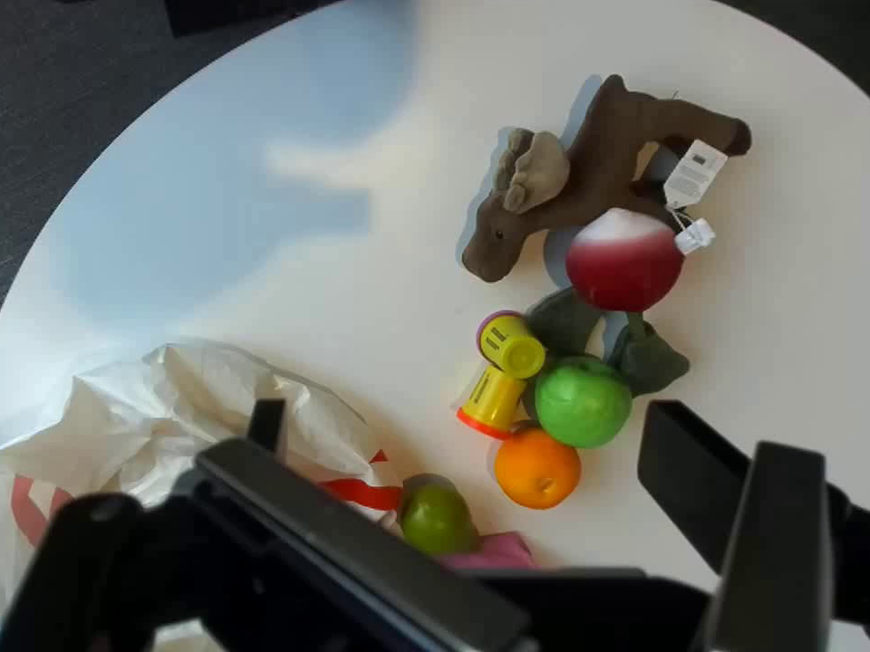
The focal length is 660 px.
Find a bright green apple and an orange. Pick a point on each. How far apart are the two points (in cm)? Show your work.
Bright green apple: pixel (583, 403), depth ≈ 54.1 cm
Orange: pixel (538, 468), depth ≈ 58.0 cm
Gap in the image plane ≈ 6.6 cm
Depth gap = 58.0 - 54.1 = 3.9 cm
Total distance = √(gap in the image plane² + depth gap²) = √(6.6² + 3.9²) = 7.7 cm
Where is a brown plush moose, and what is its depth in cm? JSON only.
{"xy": [603, 172], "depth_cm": 50.3}
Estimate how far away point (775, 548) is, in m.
0.091
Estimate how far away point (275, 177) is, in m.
0.549
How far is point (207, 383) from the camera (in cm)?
55.1
